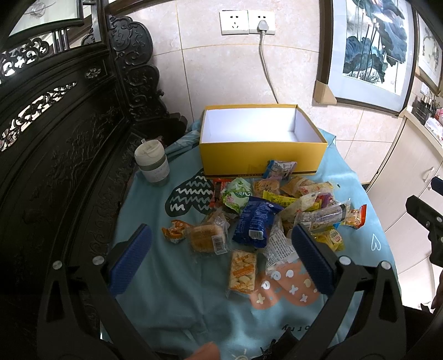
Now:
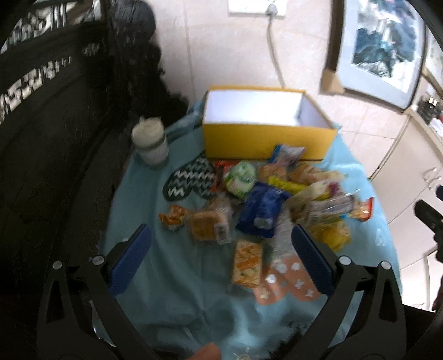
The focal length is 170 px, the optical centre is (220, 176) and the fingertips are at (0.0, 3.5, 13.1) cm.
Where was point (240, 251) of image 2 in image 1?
[236, 260]
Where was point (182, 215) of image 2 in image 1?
[183, 229]
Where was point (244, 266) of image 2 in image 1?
[240, 273]
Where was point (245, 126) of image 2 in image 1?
[240, 144]
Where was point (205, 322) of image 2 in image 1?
[204, 325]
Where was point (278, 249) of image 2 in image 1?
[271, 258]
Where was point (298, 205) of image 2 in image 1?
[289, 216]
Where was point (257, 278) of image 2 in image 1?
[251, 284]
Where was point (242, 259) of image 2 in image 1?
[238, 267]
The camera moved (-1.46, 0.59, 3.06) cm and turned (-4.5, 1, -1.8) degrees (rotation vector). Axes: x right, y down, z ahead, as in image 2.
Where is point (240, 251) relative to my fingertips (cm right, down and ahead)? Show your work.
Same point in image 1: (236, 260)
Lens distortion: small
Without the rotation = (236, 260) rotated by (4.5, -1, 1.8) degrees = (230, 244)
Disparity in x = 230 - 240 = -10 px
Pixels from centre = 230 - 220 = 10 px
Depth = (focal length × move right - pixels from centre × move ahead) / disparity = (170 × (-1.46) - 10 × 3.06) / (-10) = (-248.2 - 30.6) / (-10) = -278.8 / (-10) = 27.9 cm
Right of the camera ≈ 3.5 cm
Down from the camera ≈ 13.3 cm
From the fingertips = (right, down, depth) - fingertips = (3.5, 13.3, 27.9) - (0.0, 3.5, 13.1) = (3.5, 9.8, 14.8) cm
Between the fingers? no
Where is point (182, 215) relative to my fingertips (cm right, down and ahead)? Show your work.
Same point in image 1: (183, 229)
Lens distortion: small
Without the rotation = (183, 229) rotated by (4.5, -1, 1.8) degrees = (179, 214)
Disparity in x = 179 - 182 = -3 px, too small to triangulate
Depth ≈ 32.2 cm
Right of the camera ≈ -7.4 cm
Down from the camera ≈ 7.7 cm
From the fingertips = (right, down, depth) - fingertips = (-7.4, 7.7, 32.2) - (0.0, 3.5, 13.1) = (-7.4, 4.2, 19.1) cm
Between the fingers? no
